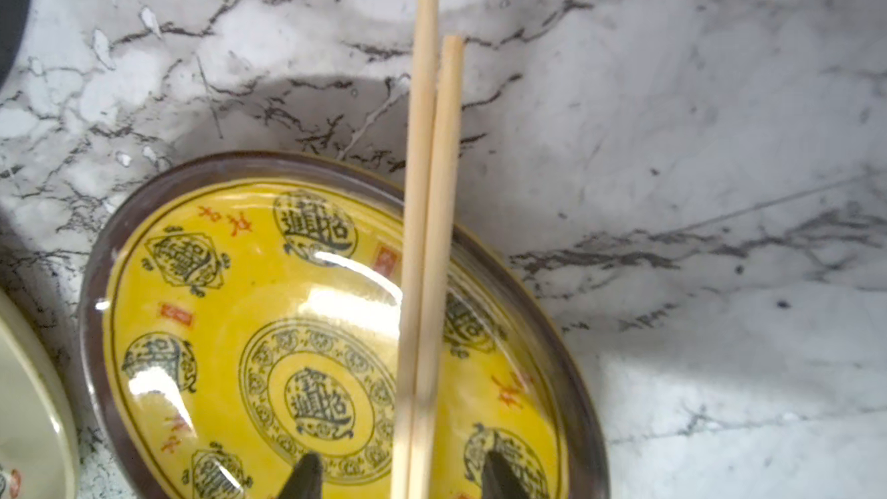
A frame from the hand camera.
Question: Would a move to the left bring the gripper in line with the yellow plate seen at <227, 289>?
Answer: Yep

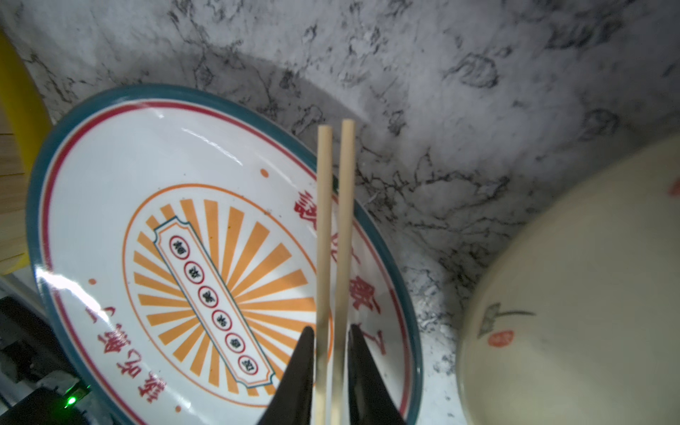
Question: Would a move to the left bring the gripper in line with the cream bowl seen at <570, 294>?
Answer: Nope

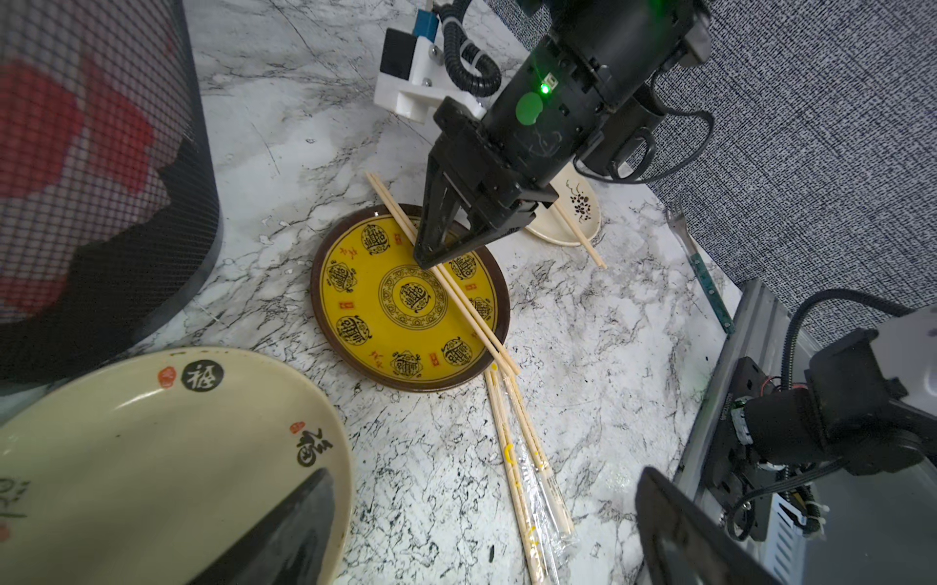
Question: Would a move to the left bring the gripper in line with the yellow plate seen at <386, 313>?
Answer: Yep

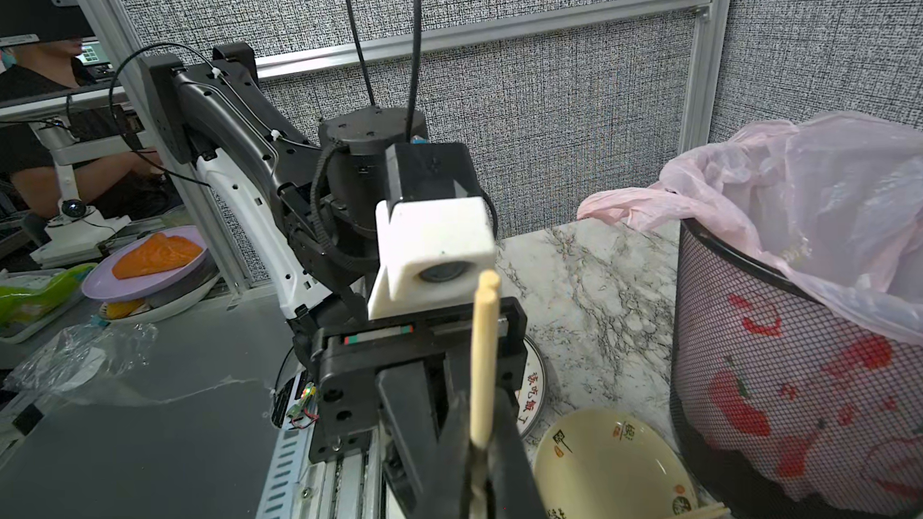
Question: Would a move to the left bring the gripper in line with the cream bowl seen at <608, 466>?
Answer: Nope

